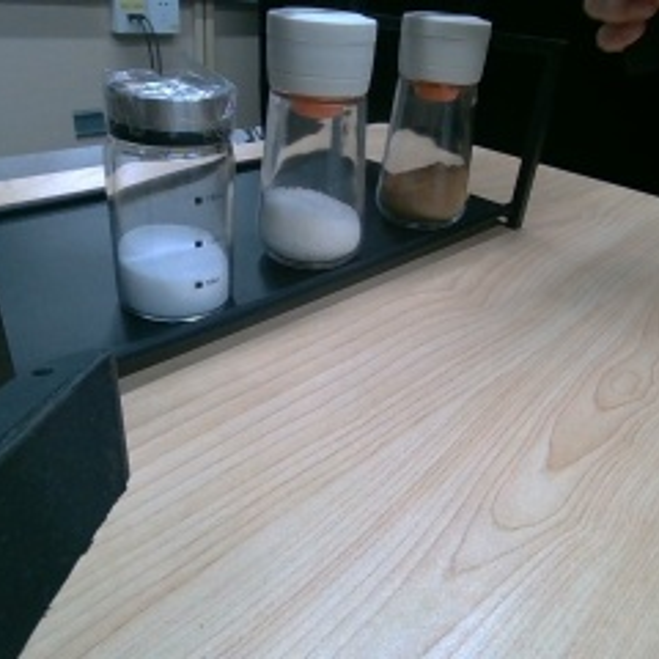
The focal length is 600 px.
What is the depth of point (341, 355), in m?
0.302
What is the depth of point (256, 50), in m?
1.893
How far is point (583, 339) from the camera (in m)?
0.342
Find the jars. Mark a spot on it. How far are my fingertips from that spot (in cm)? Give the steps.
Where the fingertips would meet: at (396, 370), depth ≈ 11.4 cm
Jars: at (314, 135), depth ≈ 34.7 cm
Ahead = object depth − fingertip depth = 34.7 − 11.4 = 23.3 cm
Right of the fingertips ≈ -2.8 cm
Down from the fingertips ≈ -12.1 cm
Straight-line distance = √(ahead² + right² + down²) = √(23.3² + (-2.8)² + (-12.1)²) = 26.4 cm
